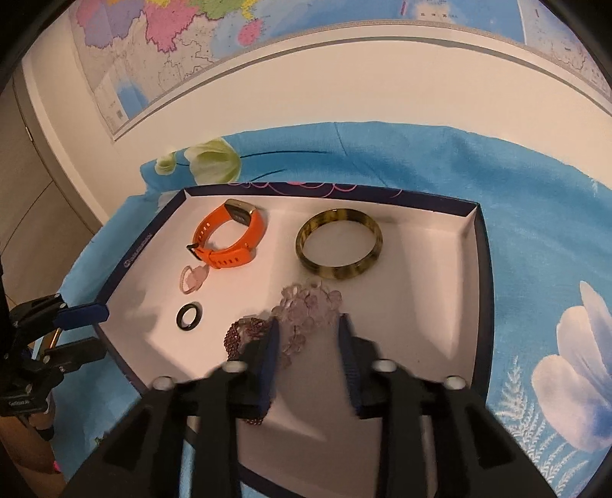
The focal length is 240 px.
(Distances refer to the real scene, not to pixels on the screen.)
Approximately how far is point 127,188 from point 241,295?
27.91 inches

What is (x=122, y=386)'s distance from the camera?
13.3 cm

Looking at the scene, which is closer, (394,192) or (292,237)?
(394,192)

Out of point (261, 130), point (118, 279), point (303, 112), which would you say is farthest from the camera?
point (261, 130)

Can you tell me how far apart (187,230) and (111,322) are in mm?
132

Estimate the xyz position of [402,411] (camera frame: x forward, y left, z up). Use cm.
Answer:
(5.5, -2.8, -4.2)

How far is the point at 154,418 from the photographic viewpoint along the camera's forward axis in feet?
0.155

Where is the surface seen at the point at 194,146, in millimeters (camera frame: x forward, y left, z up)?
(321, 186, 197)

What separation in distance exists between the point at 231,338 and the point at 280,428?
2.47 inches

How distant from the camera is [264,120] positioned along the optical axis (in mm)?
253

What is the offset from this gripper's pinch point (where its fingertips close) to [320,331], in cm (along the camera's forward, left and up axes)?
(0.1, -0.6, -0.1)

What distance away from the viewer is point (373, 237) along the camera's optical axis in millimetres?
165

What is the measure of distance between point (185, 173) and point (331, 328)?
1.214 feet

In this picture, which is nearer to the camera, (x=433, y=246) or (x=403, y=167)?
(x=433, y=246)

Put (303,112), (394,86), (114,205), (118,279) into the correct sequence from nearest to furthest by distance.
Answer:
(394,86) < (118,279) < (303,112) < (114,205)

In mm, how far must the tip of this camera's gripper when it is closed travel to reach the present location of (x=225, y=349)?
58

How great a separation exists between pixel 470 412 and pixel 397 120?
0.802 feet

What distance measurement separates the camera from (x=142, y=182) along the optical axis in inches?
19.28

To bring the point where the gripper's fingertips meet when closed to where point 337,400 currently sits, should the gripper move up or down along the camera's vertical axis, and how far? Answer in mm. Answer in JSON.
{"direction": "down", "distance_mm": 33}

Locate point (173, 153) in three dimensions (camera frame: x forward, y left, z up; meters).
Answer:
(0.348, 0.250, 0.208)

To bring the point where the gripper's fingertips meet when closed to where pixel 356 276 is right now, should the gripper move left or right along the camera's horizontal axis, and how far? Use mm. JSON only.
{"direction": "right", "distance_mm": 31}

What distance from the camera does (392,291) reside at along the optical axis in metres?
0.136

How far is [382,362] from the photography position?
0.262 feet

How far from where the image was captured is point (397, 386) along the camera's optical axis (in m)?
0.066

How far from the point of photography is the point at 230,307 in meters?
0.158

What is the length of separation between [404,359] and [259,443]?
0.296ft

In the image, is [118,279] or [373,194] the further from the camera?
[118,279]
